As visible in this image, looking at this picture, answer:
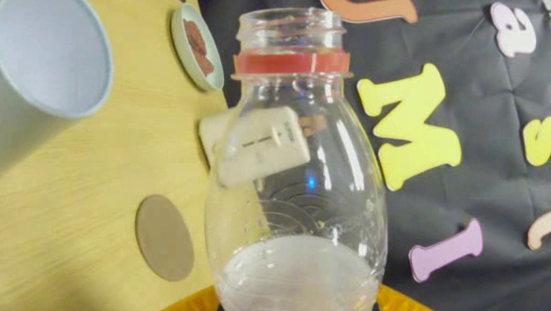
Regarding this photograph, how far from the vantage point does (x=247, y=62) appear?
86mm

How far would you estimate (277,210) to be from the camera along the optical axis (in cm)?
8.5

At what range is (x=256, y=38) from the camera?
85mm

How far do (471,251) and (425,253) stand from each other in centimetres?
19.8

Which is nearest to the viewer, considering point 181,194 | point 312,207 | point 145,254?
point 312,207

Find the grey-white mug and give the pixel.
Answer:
(7, 85)

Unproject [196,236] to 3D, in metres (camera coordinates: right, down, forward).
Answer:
(-0.110, 0.124, 0.397)

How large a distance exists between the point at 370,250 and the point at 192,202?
0.369 m

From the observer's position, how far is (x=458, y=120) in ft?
2.692

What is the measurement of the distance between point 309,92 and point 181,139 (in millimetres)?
405

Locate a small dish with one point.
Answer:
(197, 47)

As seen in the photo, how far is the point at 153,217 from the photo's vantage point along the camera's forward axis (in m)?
0.323

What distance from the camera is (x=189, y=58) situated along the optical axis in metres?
0.512

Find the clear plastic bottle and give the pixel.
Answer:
(296, 194)

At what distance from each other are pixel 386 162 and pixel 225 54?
1.824ft

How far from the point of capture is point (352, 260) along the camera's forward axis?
0.087 meters

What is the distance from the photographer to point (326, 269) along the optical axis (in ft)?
0.282

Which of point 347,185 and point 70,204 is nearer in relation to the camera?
point 347,185

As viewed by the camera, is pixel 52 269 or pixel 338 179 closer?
pixel 338 179

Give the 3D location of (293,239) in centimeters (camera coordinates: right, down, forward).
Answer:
(0.5, 2.8, 8.5)

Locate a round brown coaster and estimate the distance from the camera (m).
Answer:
(164, 237), 0.328 m
